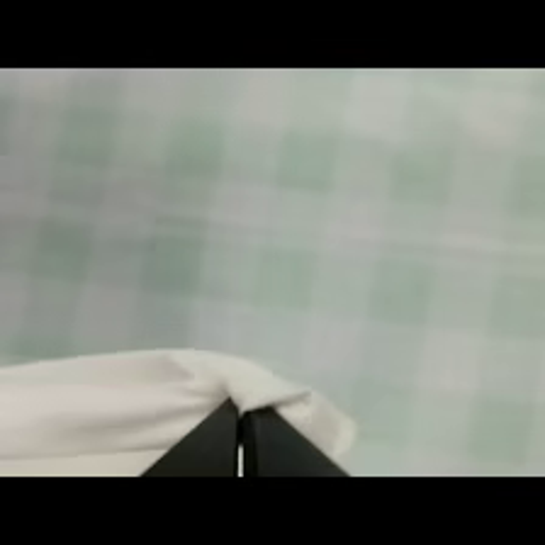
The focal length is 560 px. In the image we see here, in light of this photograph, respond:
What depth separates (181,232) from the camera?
0.39m

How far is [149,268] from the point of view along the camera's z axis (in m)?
0.39

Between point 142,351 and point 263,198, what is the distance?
0.444ft

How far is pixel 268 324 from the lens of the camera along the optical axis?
0.38 metres

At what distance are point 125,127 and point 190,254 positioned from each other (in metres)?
0.10

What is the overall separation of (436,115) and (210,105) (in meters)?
0.16

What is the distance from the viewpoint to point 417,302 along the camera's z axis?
1.232 ft

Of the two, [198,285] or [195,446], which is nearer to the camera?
[195,446]

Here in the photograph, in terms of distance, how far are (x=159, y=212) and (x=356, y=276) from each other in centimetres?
14.4

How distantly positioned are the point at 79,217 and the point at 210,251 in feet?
0.32

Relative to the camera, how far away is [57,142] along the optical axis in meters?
0.40

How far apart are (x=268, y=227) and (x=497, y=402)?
0.19 meters

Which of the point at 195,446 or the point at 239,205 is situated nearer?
the point at 195,446

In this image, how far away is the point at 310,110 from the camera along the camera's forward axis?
391 mm

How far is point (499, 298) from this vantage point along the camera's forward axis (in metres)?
0.37

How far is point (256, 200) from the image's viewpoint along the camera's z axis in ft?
1.27

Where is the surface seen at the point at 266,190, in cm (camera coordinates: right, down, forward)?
(2.1, -7.9, 38.9)

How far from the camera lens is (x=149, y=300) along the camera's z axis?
386 mm

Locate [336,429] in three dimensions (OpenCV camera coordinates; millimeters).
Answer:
(67, 84, 371)

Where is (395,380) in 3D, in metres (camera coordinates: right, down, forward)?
(0.106, 0.051, 0.371)
